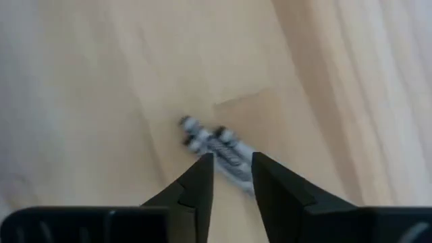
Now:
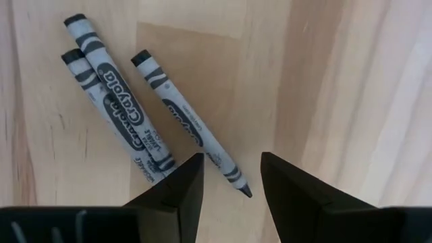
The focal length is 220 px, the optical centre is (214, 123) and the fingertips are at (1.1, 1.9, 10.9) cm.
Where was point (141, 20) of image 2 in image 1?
[214, 103]
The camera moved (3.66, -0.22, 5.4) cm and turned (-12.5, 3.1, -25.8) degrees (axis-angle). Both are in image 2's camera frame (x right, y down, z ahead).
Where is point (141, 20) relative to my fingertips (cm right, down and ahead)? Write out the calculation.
Match in image 1: (214, 103)
Lens distortion: small
Corrected for the turn = (214, 103) rotated by (12.5, -3.1, 25.8) degrees = (222, 54)
Parallax in x = 222 − 141 = 81 px
Pixels from centre = 222 − 214 = 8 px
Depth = (focal length × move right − pixels from centre × move ahead) ÷ parallax = (220 × 3.66 − 8 × 5.4) ÷ 81 = (805.2 − 43.2) ÷ 81 = 762 ÷ 81 = 9.4 cm
Right of the camera = (x − centre x) × depth ÷ focal length = (141 − 214) × 9.4 ÷ 220 = -3.1 cm
Down from the camera = (y − centre y) × depth ÷ focal length = (20 − 123) × 9.4 ÷ 220 = -4.4 cm
From the fingertips = (right, down, depth) − fingertips = (-3.1, -4.4, 9.4) − (1.1, 1.9, 10.9) = (-4.2, -6.3, -1.5) cm
Is that point where the fingertips would close? no
